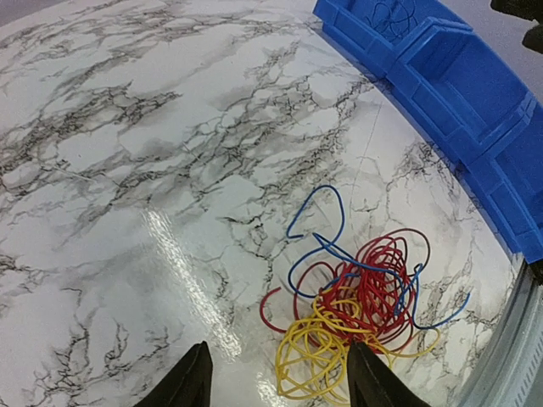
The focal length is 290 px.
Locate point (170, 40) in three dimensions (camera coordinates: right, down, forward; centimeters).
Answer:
(-12.5, -20.1, 28.4)

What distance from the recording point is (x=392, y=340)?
0.654ft

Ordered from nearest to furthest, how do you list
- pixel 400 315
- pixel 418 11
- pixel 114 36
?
pixel 400 315 < pixel 114 36 < pixel 418 11

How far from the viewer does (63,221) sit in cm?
17.0

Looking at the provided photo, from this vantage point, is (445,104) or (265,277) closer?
(265,277)

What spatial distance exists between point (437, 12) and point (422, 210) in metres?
0.397

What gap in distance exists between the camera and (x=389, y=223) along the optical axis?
0.248m

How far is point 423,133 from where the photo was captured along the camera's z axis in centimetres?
32.9

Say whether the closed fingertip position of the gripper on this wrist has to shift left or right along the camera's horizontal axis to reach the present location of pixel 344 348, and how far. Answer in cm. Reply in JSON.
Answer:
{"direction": "right", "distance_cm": 4.6}

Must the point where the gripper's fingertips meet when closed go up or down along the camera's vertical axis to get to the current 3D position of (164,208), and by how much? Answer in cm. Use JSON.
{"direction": "up", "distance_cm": 5.4}

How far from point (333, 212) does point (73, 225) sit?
20.5 cm

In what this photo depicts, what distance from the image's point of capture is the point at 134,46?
0.266 meters

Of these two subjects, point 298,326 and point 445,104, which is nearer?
point 298,326

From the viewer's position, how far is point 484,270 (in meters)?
0.261

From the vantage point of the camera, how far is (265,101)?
0.273 metres

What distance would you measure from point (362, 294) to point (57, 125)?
0.295m

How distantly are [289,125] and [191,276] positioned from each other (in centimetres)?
16.6

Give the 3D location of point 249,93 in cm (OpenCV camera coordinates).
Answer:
(-2.8, -11.6, 27.1)

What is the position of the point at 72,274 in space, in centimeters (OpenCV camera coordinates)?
(-14.0, 4.4, 15.8)

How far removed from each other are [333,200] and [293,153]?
0.055 m

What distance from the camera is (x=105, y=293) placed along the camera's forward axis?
16.1 centimetres

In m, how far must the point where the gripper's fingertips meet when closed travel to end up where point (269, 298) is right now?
0.099

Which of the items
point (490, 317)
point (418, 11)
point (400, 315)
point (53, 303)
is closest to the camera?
point (53, 303)

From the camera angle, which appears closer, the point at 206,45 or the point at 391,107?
the point at 206,45

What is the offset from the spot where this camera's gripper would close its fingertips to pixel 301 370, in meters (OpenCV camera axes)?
(0.016, 0.056, 0.081)

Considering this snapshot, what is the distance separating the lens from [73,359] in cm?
13.5

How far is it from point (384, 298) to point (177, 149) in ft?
0.657
